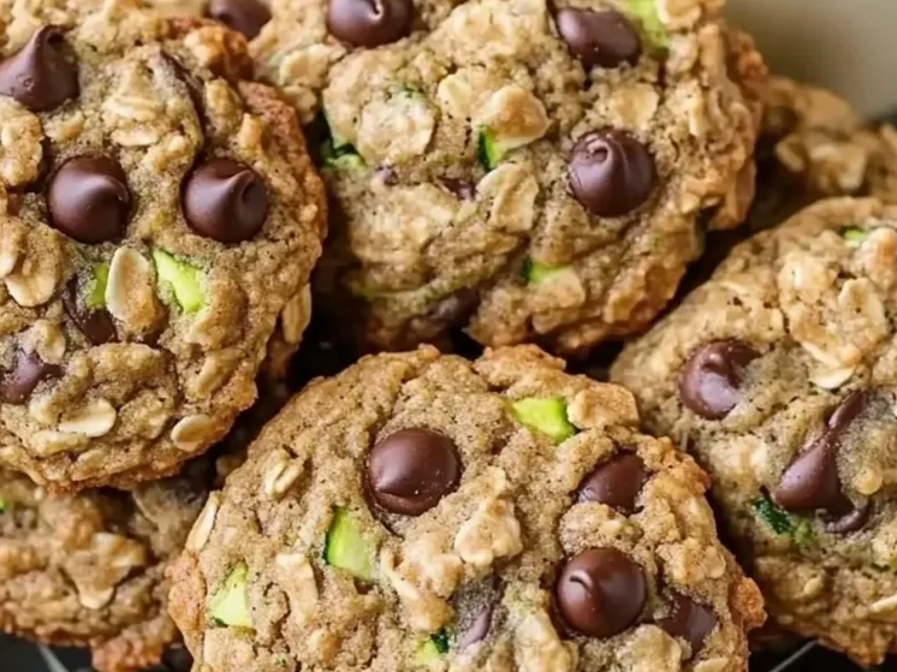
the zucchini oatmeal cookie at <467, 614> camera distance = 33.0 cm
the chocolate chip at <412, 470> camera depth = 33.4 cm
camera-to-pixel <29, 62> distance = 34.3 cm
